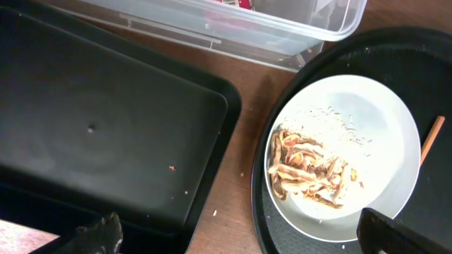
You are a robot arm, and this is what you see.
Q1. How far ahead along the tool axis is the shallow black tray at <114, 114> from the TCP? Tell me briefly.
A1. Still 17 centimetres.

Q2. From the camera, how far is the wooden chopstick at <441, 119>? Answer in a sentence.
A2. The wooden chopstick at <441, 119> sits about 30 centimetres away.

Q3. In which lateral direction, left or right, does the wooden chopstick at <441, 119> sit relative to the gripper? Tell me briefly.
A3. Easy: right.

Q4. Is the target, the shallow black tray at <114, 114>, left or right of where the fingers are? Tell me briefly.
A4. Going by the photo, left.

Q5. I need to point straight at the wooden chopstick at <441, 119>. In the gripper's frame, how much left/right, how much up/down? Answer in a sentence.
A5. To center the wooden chopstick at <441, 119> on the tool axis, the gripper moves 25 centimetres to the right and 4 centimetres down.

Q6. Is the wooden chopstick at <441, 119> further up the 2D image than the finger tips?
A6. Yes.

